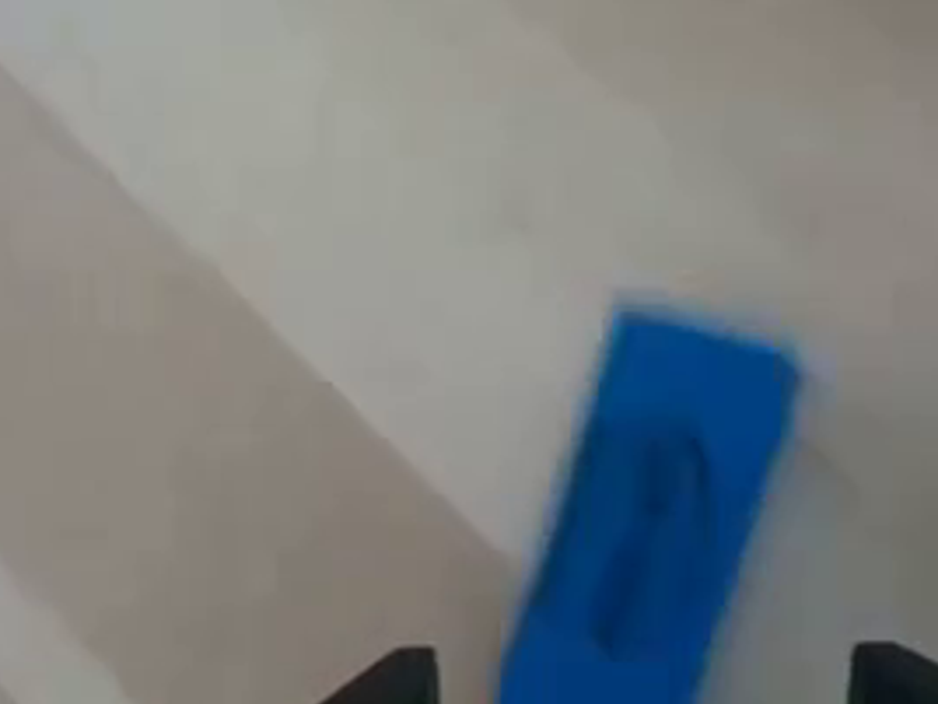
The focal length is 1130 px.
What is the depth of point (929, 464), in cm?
11.3
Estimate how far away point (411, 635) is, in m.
0.130
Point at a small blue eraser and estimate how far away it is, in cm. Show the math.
Location: (684, 425)
Opposite edges: (556, 522), (732, 578)
Size in the image = √((732 − 556)² + (578 − 522)²) = 185 px
Actual size ≈ 1.9 cm
Depth = focal length × actual size ÷ size in the image = 1130 × 1.9 ÷ 185 = 11.6 cm
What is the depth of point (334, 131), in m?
0.132
